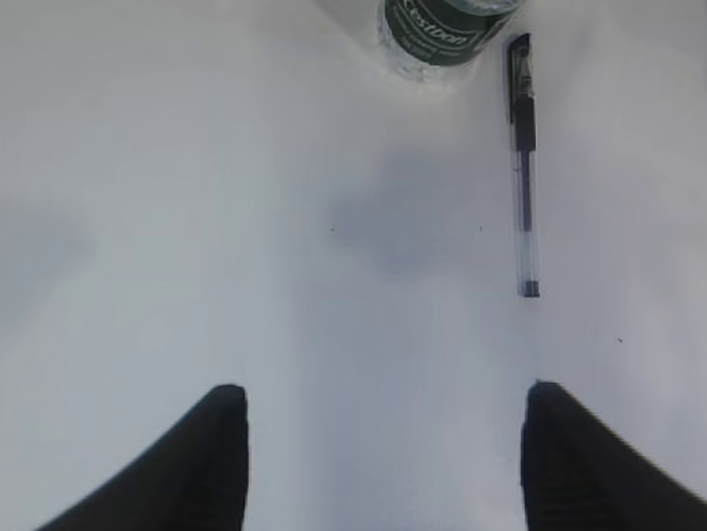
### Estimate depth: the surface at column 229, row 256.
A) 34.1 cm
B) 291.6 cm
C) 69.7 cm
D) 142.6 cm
A)

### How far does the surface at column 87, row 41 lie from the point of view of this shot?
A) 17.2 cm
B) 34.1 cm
B)

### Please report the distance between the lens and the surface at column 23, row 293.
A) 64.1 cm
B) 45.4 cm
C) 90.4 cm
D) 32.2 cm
D)

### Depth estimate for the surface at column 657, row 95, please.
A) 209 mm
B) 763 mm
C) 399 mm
C)

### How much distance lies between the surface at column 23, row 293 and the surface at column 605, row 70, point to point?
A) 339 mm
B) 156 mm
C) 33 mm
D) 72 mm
A)

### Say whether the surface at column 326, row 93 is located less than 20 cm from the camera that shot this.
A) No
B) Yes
A)

